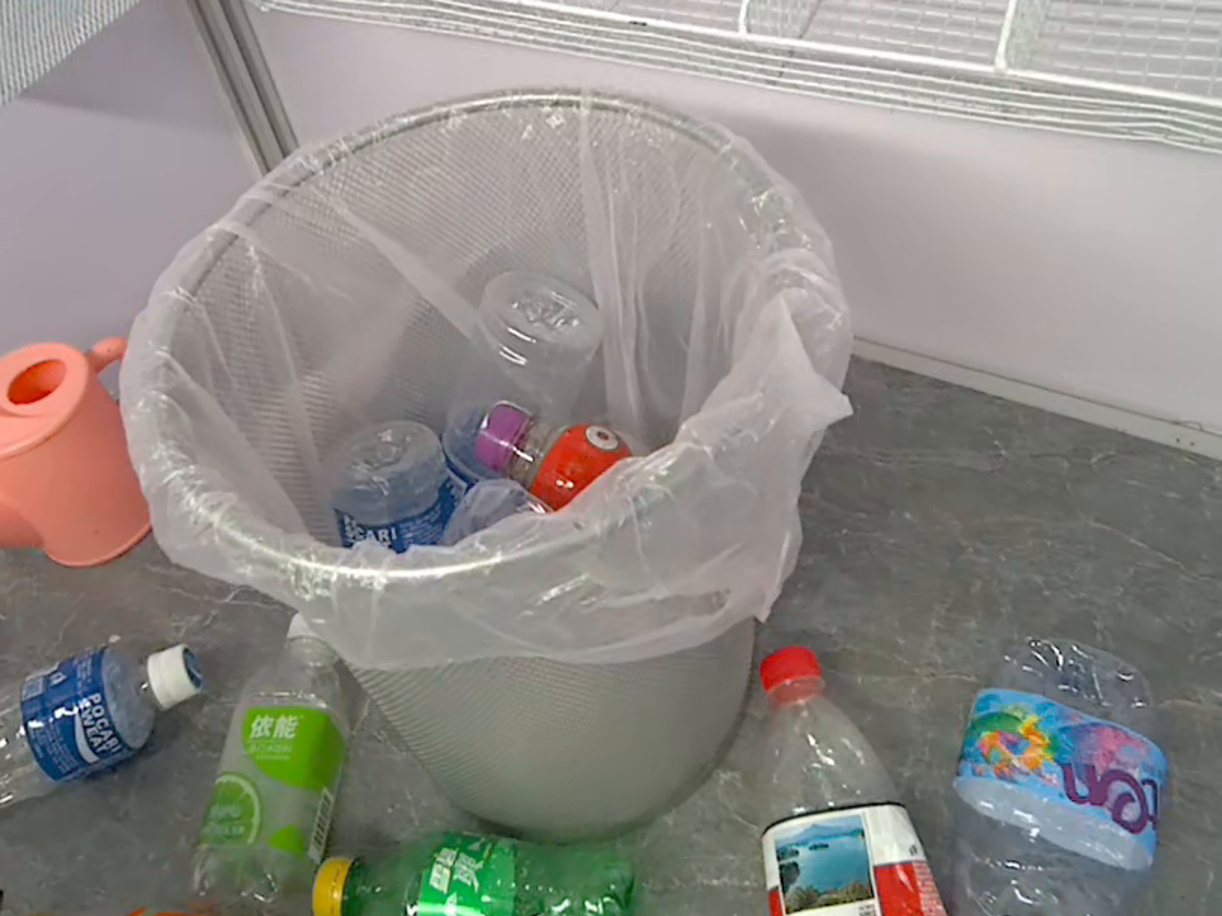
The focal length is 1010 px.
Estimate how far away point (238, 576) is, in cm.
34.5
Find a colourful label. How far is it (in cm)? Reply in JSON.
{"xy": [859, 912], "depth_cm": 47.0}
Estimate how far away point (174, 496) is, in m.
0.361
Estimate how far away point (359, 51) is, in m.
0.796
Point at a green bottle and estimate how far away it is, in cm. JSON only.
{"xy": [478, 904], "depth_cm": 47.5}
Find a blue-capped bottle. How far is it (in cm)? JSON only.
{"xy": [76, 723], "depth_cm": 57.5}
